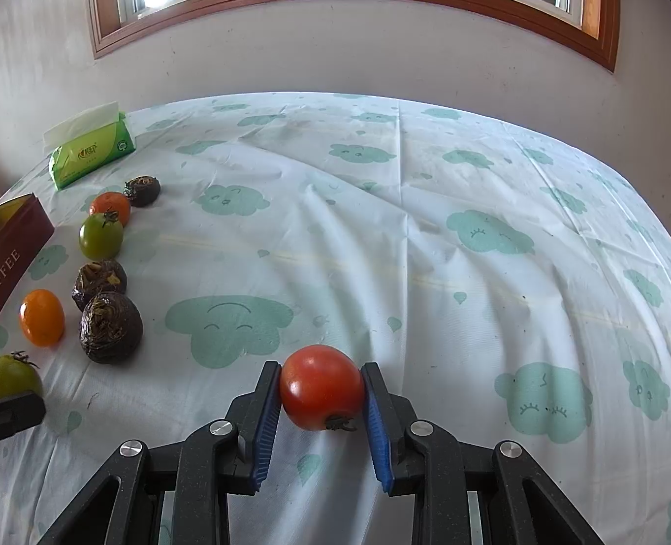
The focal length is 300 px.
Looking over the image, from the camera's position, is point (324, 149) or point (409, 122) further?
point (409, 122)

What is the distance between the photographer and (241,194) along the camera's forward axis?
23.0cm

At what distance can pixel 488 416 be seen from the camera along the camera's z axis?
0.368 feet

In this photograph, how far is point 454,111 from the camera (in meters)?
0.44

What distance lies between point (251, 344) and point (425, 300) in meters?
0.09

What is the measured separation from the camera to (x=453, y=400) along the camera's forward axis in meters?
0.12

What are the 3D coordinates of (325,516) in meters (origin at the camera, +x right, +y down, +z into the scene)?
(-0.002, 0.089, 0.085)

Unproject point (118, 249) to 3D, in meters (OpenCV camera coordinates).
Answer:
(-0.158, -0.020, 0.180)

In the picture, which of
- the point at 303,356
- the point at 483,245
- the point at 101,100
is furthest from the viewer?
the point at 101,100

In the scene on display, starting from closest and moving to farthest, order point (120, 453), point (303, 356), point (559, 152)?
point (120, 453)
point (303, 356)
point (559, 152)

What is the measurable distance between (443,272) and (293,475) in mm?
133

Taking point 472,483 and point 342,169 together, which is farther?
point 342,169

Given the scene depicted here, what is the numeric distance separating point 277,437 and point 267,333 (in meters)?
0.05

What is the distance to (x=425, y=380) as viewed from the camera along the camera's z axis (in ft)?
0.41

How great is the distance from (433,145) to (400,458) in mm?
324

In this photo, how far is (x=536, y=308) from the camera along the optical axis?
0.15 m

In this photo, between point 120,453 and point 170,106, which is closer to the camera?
point 120,453

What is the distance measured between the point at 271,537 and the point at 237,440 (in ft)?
0.17

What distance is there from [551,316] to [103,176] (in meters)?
0.47

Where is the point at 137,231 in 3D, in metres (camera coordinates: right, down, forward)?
(-0.157, -0.036, 0.202)

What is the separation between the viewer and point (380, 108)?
0.41 meters

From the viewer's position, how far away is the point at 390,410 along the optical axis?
0.284ft

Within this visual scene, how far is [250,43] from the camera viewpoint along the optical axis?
589mm
